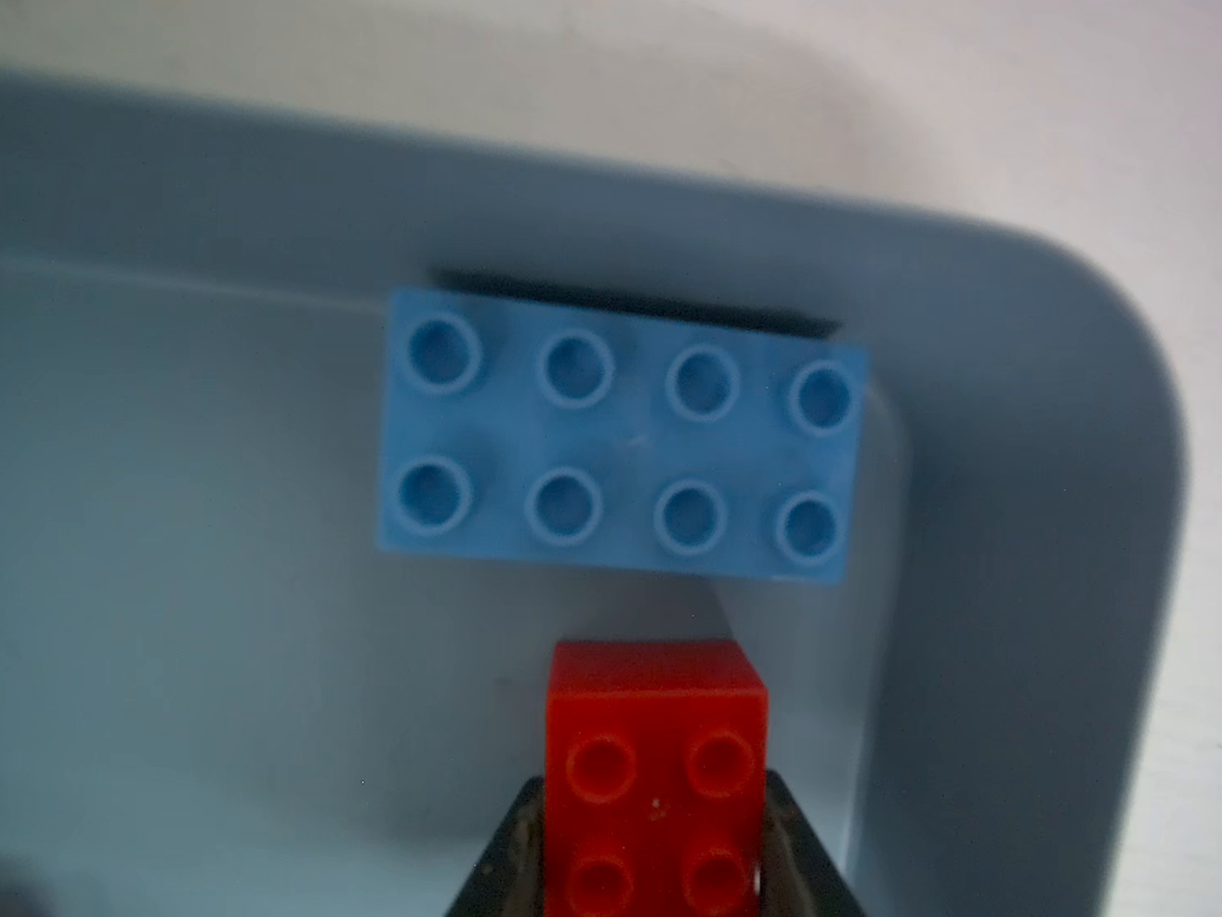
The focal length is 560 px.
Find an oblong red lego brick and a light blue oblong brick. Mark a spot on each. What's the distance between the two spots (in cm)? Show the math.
Oblong red lego brick: pixel (655, 821), depth ≈ 8.0 cm
Light blue oblong brick: pixel (621, 441), depth ≈ 7.2 cm
Difference across the image ≈ 5.1 cm
Depth difference = 8.0 − 7.2 = 0.8 cm
Straight-line distance = √(difference across the image² + depth difference²) = √(5.1² + 0.8²) = 5.2 cm
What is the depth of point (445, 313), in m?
0.07
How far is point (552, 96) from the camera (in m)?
0.09
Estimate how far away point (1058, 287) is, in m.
0.06
